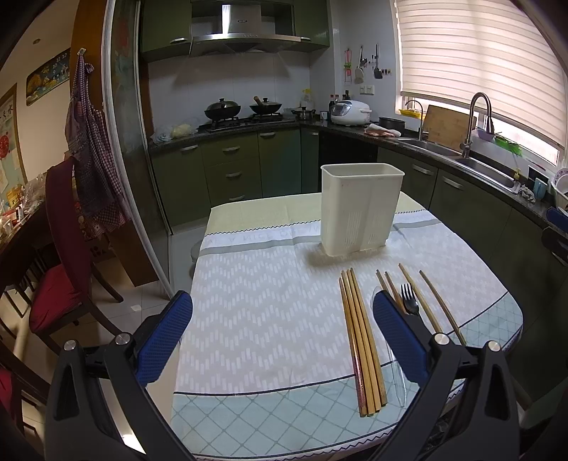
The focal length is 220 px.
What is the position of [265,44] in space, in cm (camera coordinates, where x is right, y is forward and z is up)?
(-15.5, 145.0, 172.6)

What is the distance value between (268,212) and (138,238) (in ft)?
3.29

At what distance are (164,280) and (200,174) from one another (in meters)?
0.91

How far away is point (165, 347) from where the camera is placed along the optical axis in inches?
2.96

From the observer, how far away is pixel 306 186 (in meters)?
2.02

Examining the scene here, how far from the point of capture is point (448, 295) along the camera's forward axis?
28.9cm

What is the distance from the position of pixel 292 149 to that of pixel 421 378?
6.465 feet

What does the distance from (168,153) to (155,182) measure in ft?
0.85

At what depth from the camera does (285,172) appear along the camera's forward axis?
1.96 meters

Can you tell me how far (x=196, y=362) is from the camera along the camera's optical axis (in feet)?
0.77

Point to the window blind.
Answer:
[479, 64]

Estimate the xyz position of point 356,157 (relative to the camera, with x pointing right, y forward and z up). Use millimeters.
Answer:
(478, 1293, 483)

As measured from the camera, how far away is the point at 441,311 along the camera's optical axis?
0.27 metres

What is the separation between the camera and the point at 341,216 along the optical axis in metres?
0.35

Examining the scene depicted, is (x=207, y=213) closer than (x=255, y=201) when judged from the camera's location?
No

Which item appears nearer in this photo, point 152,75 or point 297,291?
point 297,291

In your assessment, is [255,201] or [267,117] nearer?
[255,201]

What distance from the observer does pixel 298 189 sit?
2124 millimetres
